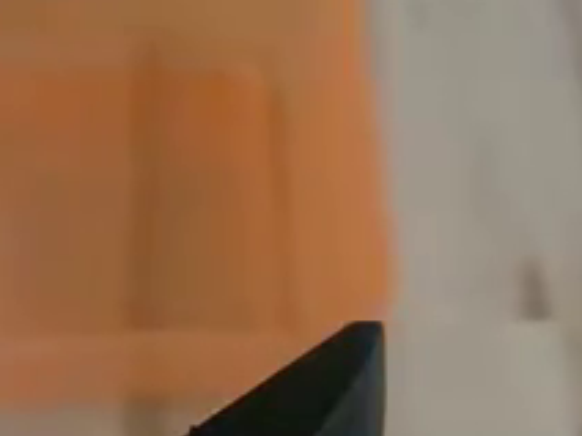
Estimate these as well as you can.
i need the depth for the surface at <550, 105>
32.6 centimeters
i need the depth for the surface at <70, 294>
26.8 centimeters
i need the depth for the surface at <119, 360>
22.2 centimeters
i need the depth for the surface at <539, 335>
28.3 centimeters
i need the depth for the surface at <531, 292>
29.0 centimeters
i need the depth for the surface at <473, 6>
34.2 centimeters
